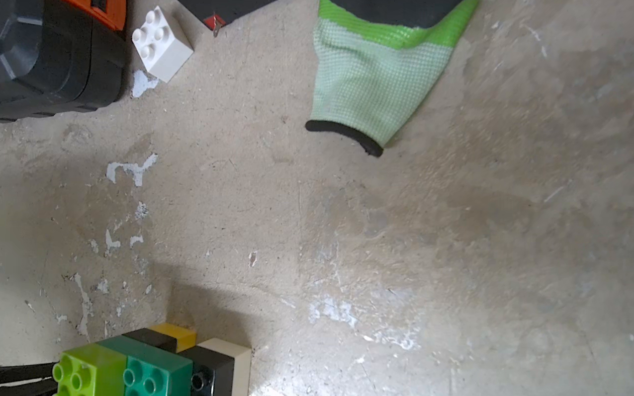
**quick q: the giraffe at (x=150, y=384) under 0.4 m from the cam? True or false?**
True

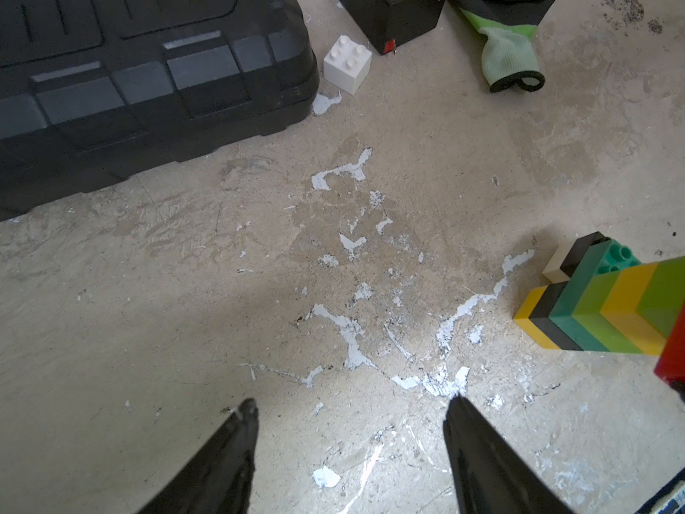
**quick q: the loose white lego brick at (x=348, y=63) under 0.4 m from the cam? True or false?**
True

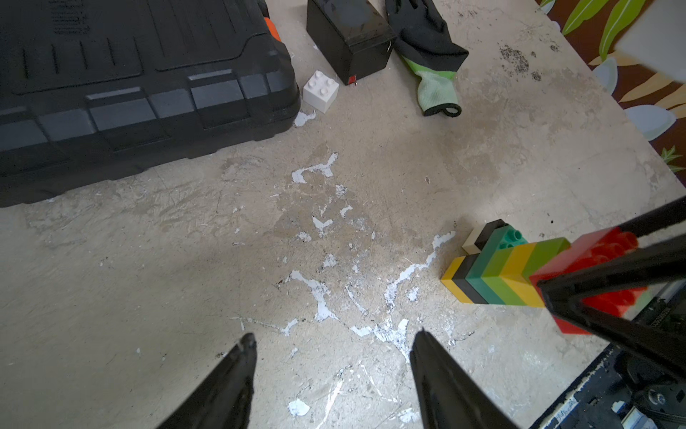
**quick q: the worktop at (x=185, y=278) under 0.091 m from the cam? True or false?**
False

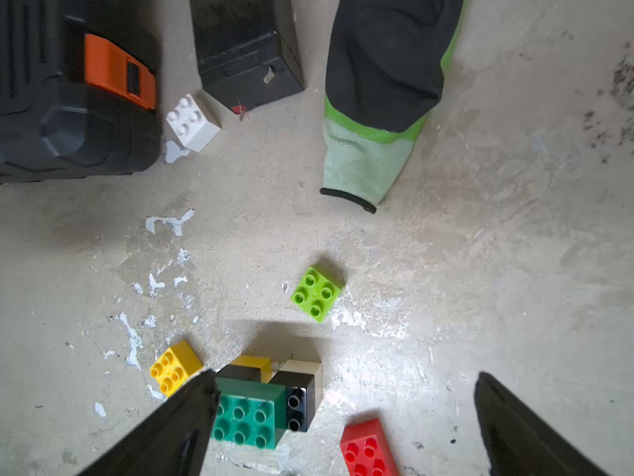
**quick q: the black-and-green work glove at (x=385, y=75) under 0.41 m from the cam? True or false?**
True

